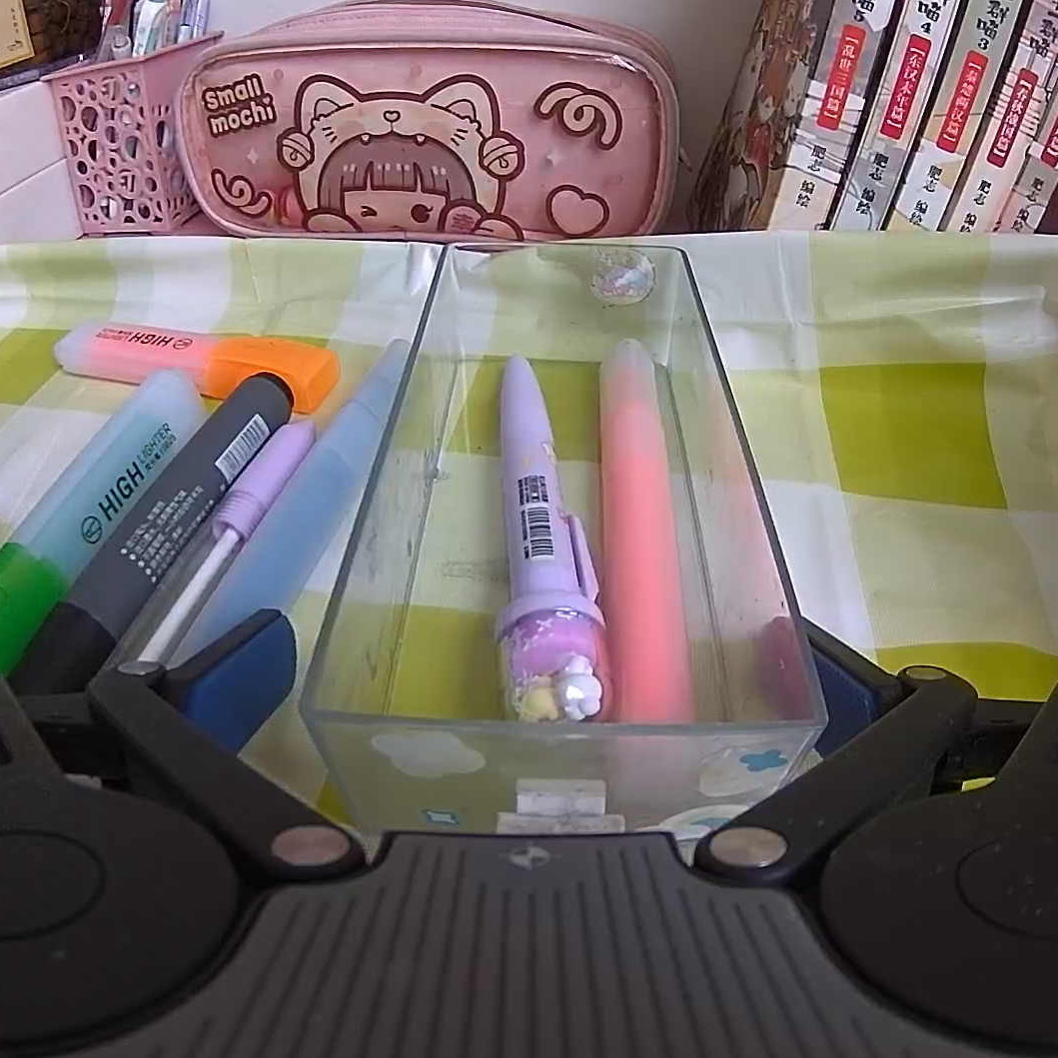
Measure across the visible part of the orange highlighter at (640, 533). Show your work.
Physical size ≈ 1.7 cm
Endpoints: (602, 537), (676, 530)
Size in the image = √((676 − 602)² + (537 − 530)²) = 74 px
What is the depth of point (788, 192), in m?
0.201
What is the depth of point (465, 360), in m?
0.248
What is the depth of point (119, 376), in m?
0.237
